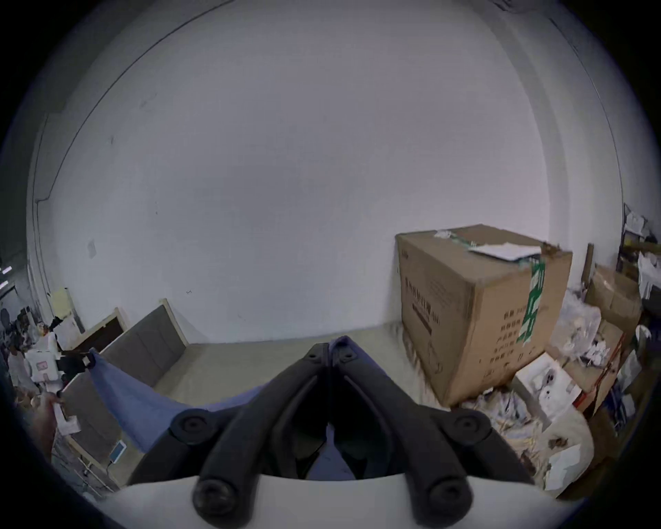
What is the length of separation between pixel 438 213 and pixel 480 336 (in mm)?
674

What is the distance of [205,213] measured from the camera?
2.917 feet

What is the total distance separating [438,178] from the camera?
814 millimetres

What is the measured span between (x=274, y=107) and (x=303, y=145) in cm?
26.9

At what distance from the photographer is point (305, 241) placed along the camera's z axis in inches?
36.70

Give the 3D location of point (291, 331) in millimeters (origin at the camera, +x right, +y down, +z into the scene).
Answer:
(-226, 386, 1084)

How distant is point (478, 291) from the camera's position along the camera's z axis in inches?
14.00

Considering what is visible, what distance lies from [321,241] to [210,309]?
0.819 metres

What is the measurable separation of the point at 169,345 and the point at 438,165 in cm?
192.5

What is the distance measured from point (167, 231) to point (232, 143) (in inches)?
26.27

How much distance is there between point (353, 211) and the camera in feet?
2.902

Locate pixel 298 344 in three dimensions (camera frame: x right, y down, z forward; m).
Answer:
(-0.181, 0.448, 1.026)

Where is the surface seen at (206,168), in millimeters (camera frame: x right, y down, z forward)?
(-657, -509, 818)

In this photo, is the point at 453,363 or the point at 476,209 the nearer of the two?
the point at 453,363

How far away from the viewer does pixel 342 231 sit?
0.914 m

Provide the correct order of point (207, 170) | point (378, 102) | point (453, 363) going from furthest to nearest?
point (207, 170) > point (378, 102) > point (453, 363)

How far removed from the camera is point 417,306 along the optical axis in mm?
765

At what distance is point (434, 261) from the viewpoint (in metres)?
0.556

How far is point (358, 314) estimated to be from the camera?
104.5 centimetres

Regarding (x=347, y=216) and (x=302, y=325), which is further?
(x=302, y=325)

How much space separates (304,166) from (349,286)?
24.82 inches

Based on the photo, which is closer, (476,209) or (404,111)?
(404,111)

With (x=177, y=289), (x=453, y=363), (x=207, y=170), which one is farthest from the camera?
(x=177, y=289)
